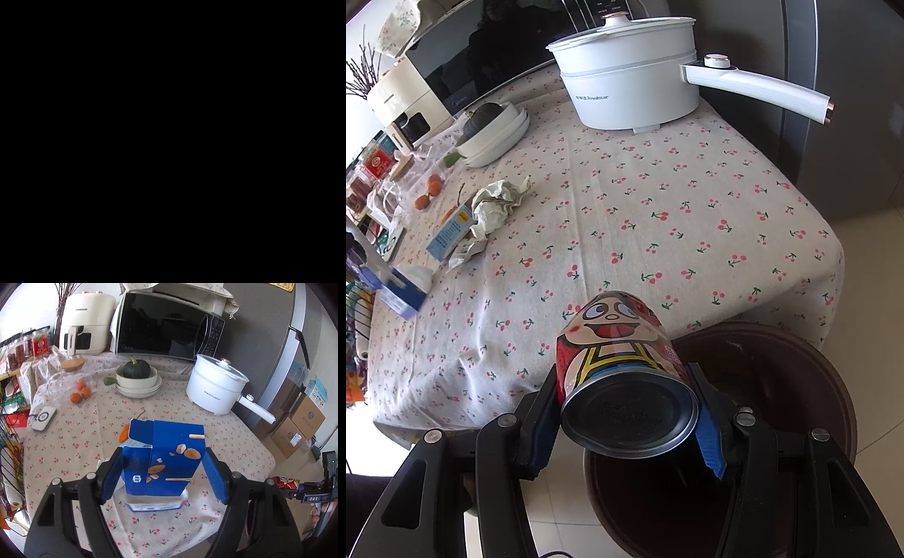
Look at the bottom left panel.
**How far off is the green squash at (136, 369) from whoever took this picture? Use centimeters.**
approximately 40.2 cm

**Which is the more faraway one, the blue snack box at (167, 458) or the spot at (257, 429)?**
the spot at (257, 429)

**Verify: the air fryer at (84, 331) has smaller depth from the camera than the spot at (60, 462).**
nope

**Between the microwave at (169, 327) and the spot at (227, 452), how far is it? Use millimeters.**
approximately 476 mm

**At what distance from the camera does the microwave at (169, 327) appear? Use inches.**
approximately 16.2 in

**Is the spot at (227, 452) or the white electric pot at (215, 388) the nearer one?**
the spot at (227, 452)

